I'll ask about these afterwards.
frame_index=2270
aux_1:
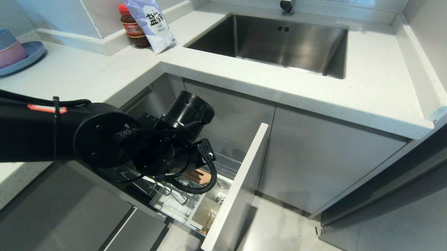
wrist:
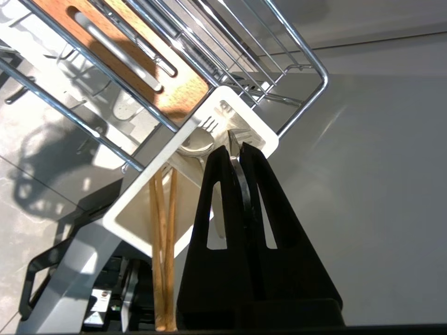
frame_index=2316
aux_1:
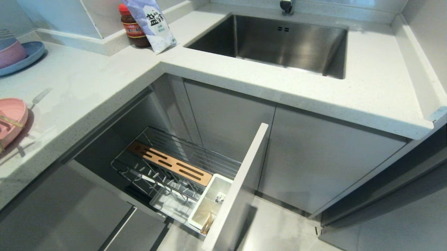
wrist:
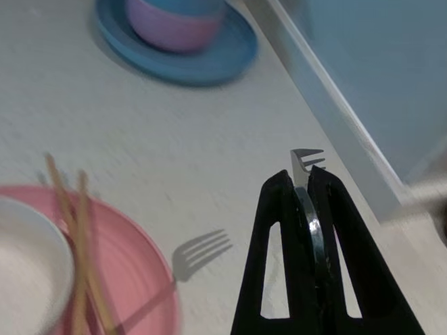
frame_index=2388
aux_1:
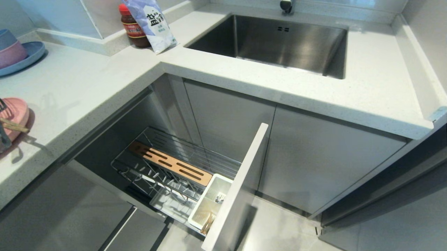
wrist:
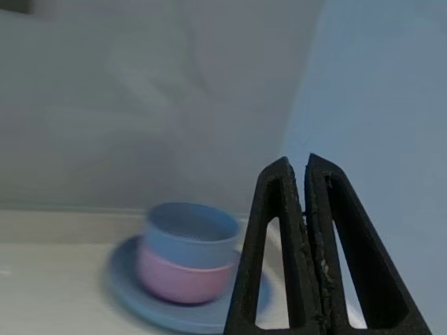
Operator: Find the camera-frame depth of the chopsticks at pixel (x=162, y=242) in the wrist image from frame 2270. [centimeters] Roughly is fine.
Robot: Approximately 25 cm.
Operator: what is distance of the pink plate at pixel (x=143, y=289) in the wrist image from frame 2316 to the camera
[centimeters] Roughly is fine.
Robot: Approximately 32 cm.
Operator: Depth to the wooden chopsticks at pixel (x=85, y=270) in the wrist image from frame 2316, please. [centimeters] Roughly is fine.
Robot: Approximately 31 cm.
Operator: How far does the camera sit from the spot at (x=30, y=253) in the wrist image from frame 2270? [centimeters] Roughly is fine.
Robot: Approximately 85 cm.
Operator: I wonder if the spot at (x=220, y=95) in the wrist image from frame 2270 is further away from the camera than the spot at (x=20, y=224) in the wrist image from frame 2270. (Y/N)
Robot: N.
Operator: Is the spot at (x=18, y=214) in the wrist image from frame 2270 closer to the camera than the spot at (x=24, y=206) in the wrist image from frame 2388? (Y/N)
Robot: N.
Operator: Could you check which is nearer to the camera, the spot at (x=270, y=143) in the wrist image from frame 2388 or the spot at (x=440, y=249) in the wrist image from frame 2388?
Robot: The spot at (x=440, y=249) in the wrist image from frame 2388.
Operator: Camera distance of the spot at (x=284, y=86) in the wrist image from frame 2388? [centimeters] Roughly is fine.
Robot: Approximately 76 cm.
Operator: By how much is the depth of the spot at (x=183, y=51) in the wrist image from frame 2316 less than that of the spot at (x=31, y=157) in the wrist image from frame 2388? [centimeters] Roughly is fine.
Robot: 11 cm.
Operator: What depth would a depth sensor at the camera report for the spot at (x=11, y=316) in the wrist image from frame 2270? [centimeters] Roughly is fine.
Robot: Approximately 90 cm.
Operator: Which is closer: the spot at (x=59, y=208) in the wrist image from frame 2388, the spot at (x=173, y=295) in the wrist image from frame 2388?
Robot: The spot at (x=173, y=295) in the wrist image from frame 2388.
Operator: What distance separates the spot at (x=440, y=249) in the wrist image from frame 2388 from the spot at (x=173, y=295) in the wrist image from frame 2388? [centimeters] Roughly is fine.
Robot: Approximately 28 cm.
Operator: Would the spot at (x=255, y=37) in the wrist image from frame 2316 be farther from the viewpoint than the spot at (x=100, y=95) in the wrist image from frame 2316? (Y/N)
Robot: Y.
